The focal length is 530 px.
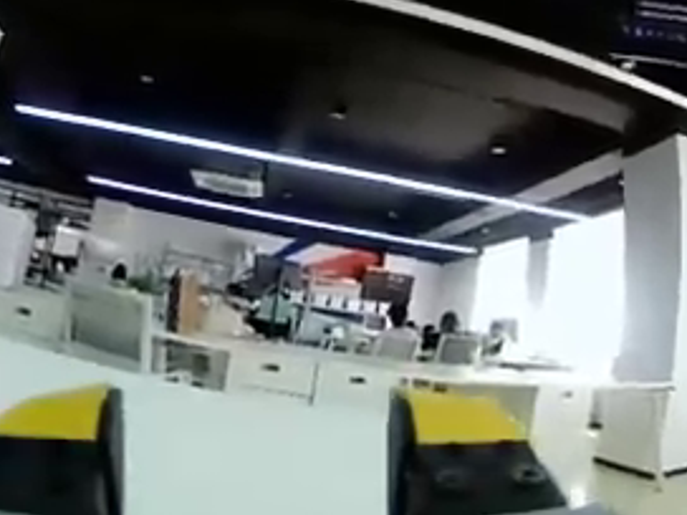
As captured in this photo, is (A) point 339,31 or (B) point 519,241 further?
(B) point 519,241

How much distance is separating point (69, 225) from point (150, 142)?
48.65 inches

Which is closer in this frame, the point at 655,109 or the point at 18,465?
the point at 18,465

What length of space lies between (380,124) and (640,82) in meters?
2.193

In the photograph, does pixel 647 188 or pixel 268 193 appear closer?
pixel 647 188

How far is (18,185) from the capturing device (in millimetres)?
4769

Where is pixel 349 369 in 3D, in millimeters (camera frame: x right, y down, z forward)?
(39, 524, 2447)

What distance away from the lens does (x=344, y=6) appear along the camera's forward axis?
9.482ft

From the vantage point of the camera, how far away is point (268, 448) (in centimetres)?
68.1

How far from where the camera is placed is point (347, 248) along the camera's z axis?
5401mm

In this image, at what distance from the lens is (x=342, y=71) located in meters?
3.628

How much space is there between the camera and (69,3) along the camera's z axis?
9.651ft

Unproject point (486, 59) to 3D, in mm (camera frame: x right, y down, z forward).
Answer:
(975, -1256, 3247)

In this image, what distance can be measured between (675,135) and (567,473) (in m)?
2.640

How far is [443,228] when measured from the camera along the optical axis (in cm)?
541.7

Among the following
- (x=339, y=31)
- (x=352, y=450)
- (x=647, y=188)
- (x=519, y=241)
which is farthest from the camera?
(x=519, y=241)

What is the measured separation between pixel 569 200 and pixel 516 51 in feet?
8.768

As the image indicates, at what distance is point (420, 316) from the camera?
17.833 feet

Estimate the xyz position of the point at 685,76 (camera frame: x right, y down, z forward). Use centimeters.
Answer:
(252.9, -113.4, 310.4)

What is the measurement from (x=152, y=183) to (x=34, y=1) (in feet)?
7.407

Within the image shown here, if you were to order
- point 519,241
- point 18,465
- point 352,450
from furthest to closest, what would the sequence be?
point 519,241
point 352,450
point 18,465

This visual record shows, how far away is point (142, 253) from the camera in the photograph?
5096 millimetres

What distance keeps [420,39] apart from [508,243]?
311.2 centimetres
